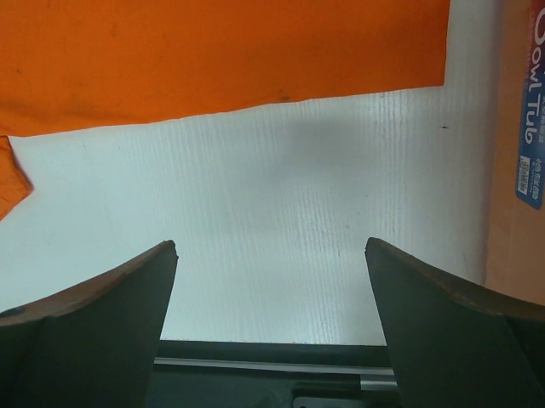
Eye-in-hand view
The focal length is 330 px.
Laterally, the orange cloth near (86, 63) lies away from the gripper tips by fifteen centimetres left.
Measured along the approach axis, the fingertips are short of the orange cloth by eighteen centimetres.
